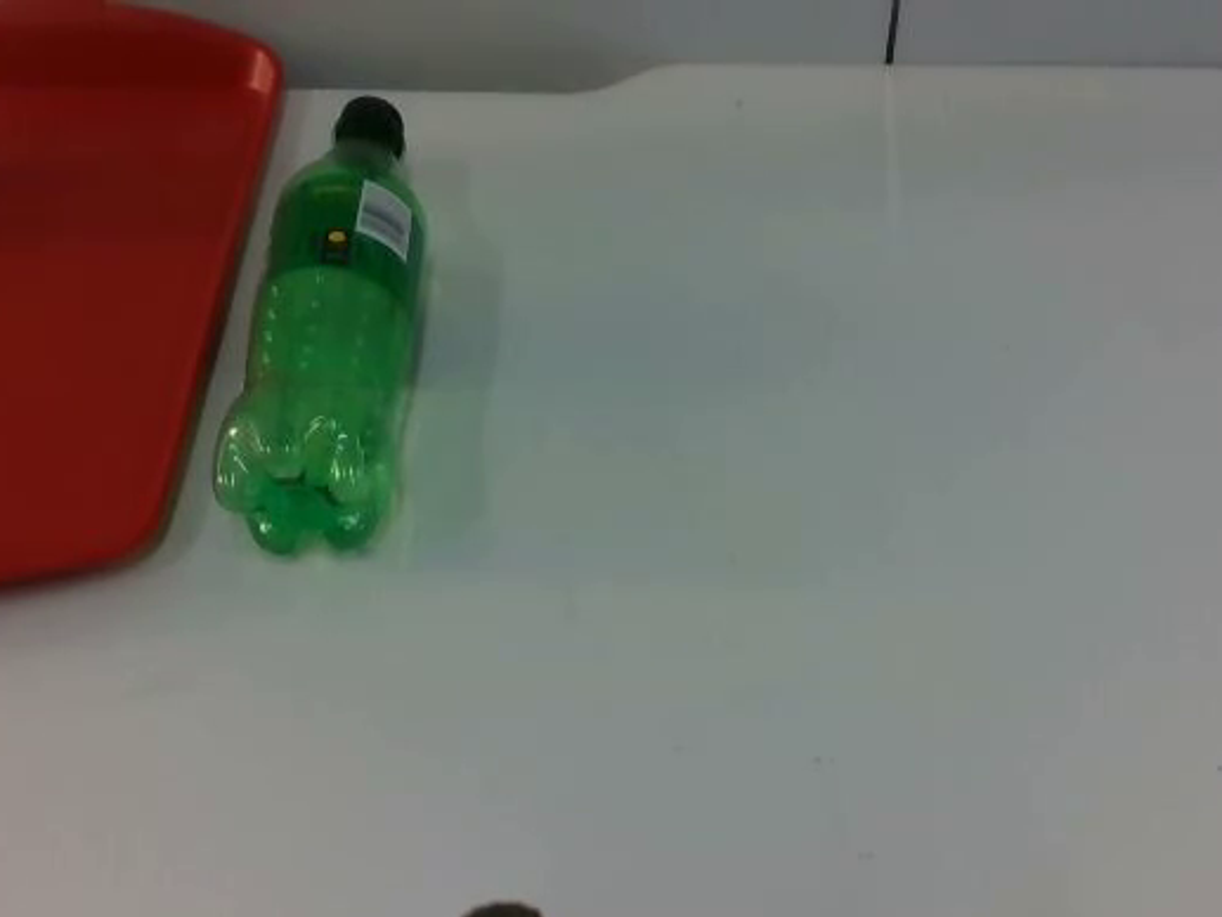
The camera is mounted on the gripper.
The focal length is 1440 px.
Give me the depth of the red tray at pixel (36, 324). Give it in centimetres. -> 59.9 centimetres.
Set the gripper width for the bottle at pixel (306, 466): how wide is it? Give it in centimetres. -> 5.9 centimetres.
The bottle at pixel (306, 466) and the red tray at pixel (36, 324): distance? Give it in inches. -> 7.4 inches.
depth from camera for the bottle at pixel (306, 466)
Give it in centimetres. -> 48.7 centimetres.
